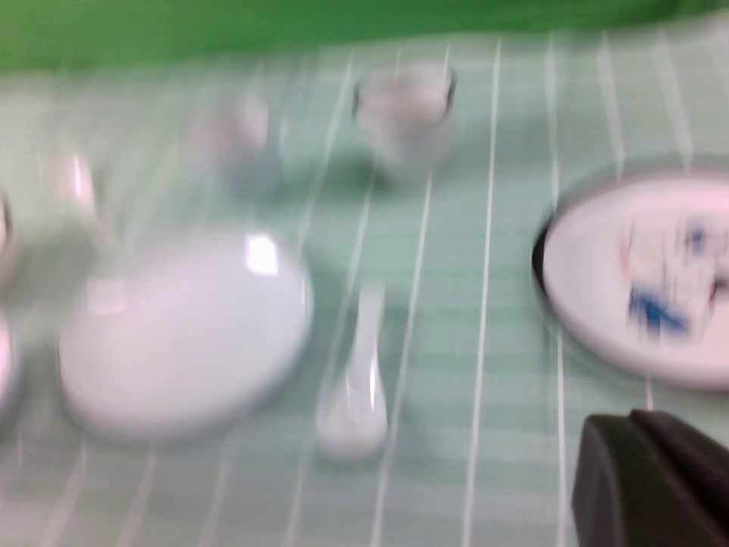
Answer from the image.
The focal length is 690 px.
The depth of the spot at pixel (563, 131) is five hundred twenty-two millimetres.
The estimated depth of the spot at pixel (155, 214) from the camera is five hundred forty-five millimetres.
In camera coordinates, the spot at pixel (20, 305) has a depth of five hundred eight millimetres.
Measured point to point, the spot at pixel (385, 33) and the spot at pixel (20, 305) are three hundred ninety-four millimetres apart.
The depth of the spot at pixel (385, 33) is six hundred fifty-two millimetres.
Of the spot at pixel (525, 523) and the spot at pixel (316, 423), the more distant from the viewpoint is the spot at pixel (316, 423).
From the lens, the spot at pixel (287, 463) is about three hundred ninety millimetres away.
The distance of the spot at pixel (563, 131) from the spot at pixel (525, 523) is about three hundred one millimetres.
